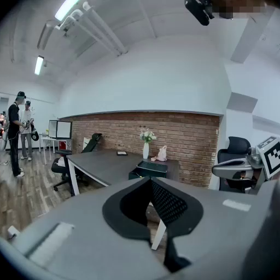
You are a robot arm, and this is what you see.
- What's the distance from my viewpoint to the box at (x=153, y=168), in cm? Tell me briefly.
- The camera is separated from the box at (x=153, y=168) by 62.2 cm.
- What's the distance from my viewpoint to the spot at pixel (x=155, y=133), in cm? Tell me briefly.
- The camera is separated from the spot at pixel (x=155, y=133) by 117.3 cm.
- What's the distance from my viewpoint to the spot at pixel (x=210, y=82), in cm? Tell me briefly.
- The camera is separated from the spot at pixel (x=210, y=82) by 68.5 cm.
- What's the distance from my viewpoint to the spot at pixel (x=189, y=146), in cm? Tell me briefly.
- The camera is separated from the spot at pixel (x=189, y=146) by 97.8 cm.
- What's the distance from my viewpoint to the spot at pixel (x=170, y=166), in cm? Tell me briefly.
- The camera is separated from the spot at pixel (x=170, y=166) by 85.2 cm.
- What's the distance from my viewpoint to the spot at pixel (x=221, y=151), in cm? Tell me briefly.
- The camera is separated from the spot at pixel (x=221, y=151) by 56.4 cm.
